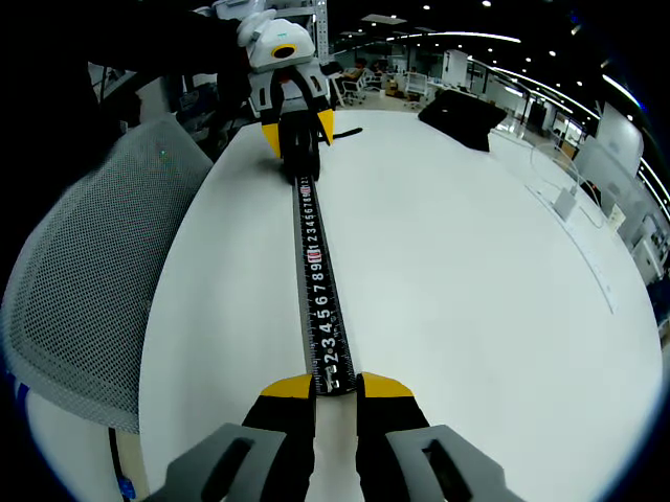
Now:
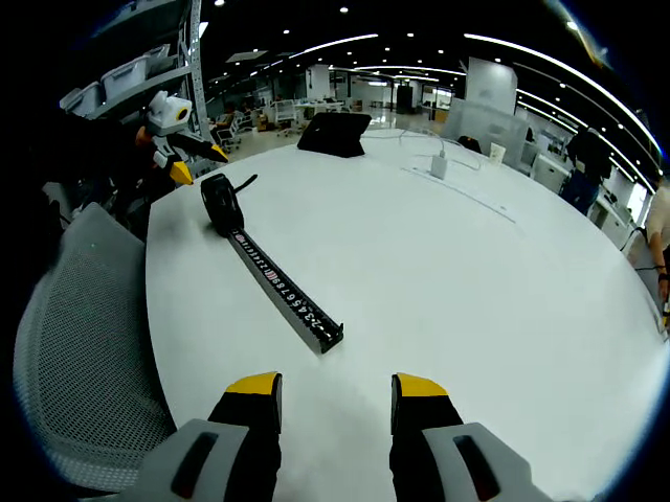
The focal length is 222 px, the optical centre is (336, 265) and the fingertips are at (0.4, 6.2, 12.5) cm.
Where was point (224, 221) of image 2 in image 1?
[296, 165]
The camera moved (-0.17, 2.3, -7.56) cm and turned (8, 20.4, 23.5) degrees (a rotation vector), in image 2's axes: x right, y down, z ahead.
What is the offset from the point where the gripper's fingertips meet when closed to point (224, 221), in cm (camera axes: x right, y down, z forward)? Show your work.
In image 1: (296, 165)
Lens distortion: too large to triangulate
Estimated depth ≈ 29.3 cm
Right of the camera ≈ -16.4 cm
Down from the camera ≈ -6.5 cm
From the fingertips = (right, down, depth) - fingertips = (-16.4, -6.5, 29.3) - (0.4, 6.2, 12.5) = (-16.8, -12.7, 16.8) cm
Between the fingers? no
